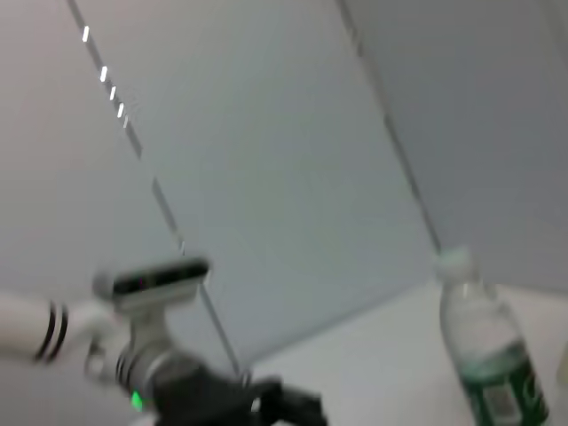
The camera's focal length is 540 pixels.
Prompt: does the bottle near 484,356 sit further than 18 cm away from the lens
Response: Yes

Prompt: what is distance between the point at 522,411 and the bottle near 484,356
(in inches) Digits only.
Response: 2.0

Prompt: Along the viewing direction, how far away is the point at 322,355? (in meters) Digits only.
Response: 0.811

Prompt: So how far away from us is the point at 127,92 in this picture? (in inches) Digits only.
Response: 32.1

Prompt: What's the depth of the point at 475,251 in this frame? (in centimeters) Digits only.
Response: 83.9

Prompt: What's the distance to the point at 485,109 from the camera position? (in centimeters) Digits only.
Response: 67.6

